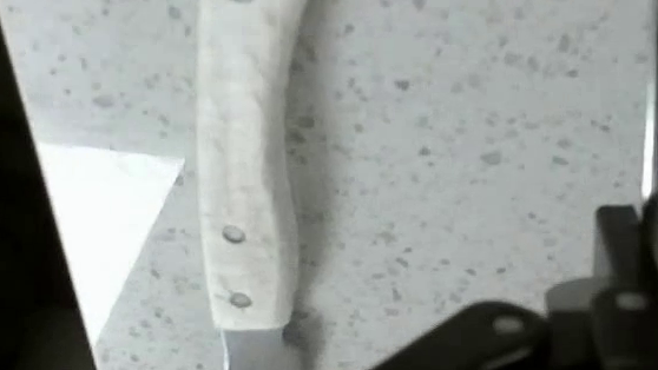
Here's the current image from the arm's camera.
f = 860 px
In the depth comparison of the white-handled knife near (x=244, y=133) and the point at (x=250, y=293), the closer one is the white-handled knife near (x=244, y=133).
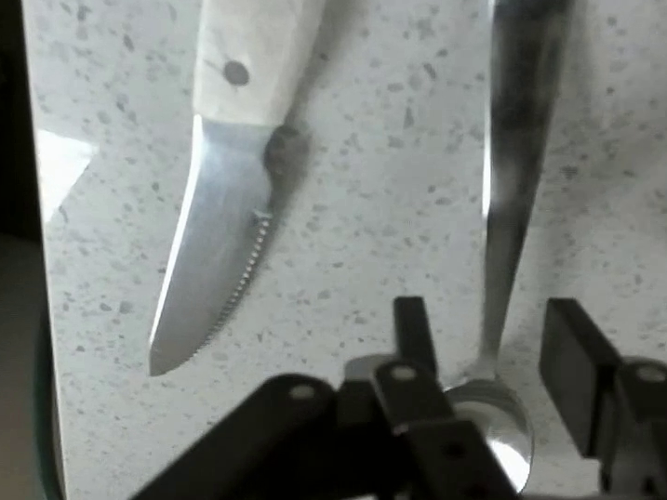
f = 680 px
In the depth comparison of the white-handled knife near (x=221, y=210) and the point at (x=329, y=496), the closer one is the point at (x=329, y=496).
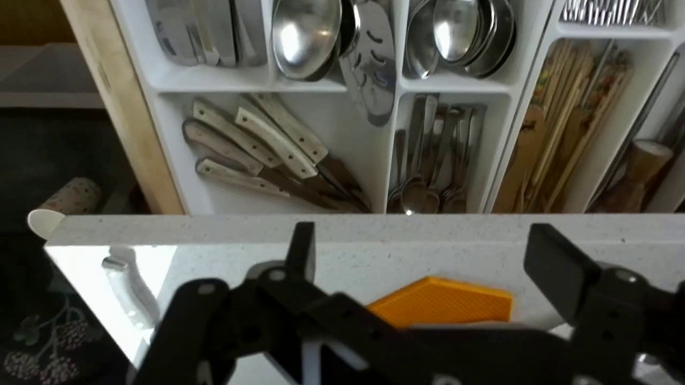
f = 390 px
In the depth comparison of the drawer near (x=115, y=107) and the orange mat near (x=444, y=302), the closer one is the drawer.
